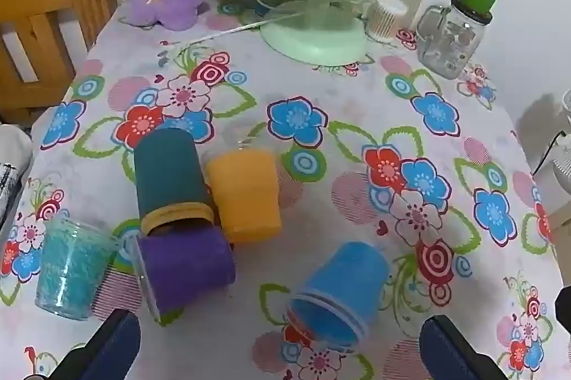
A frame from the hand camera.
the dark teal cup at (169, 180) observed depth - 28.9 cm
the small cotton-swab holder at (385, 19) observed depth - 48.1 cm
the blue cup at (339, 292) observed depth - 25.1 cm
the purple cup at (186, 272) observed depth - 25.3 cm
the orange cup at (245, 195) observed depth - 29.1 cm
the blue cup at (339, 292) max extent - 10.0 cm
